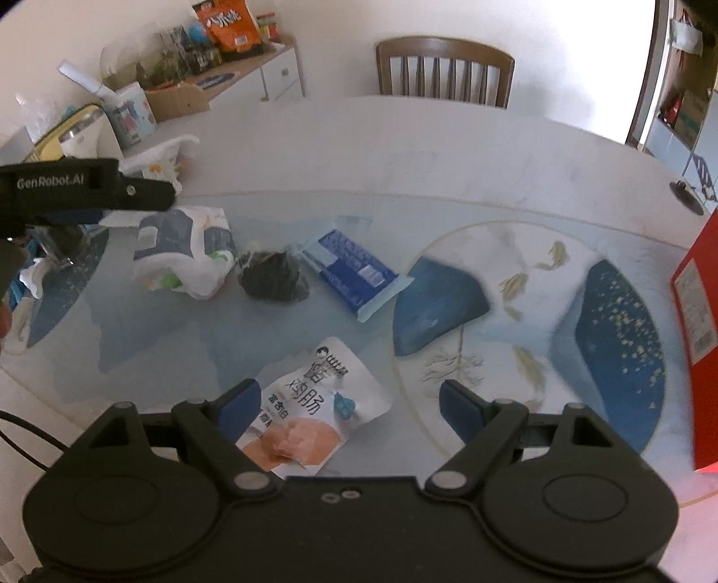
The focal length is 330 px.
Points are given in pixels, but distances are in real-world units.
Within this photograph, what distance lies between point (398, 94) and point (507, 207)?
933 mm

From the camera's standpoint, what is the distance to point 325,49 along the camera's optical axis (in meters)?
0.914

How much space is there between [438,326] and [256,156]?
13.09 inches

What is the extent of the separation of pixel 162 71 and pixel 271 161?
2.169 ft

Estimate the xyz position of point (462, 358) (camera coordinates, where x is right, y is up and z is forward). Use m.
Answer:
(0.075, -0.034, 0.217)

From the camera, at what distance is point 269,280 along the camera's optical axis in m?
0.242

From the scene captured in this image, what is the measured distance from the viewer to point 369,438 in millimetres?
192

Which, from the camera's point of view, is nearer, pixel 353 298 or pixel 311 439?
pixel 311 439

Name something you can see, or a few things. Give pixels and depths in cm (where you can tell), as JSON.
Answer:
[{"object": "phone stand", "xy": [686, 193]}, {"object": "black crumpled bag", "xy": [274, 273], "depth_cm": 23.9}, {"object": "red box", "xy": [700, 314]}, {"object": "blue packet", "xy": [354, 269], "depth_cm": 25.1}]

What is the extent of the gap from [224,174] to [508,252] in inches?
13.63

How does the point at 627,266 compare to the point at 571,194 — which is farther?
the point at 571,194

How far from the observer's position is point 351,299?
9.36 inches

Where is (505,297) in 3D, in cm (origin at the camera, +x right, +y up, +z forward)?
(12.0, 0.8, 24.2)

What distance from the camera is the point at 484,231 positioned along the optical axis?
0.286 metres

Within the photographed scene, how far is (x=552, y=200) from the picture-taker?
0.309 m

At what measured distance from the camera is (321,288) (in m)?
0.262

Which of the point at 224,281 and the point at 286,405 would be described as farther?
the point at 224,281

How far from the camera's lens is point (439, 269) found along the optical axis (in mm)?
264
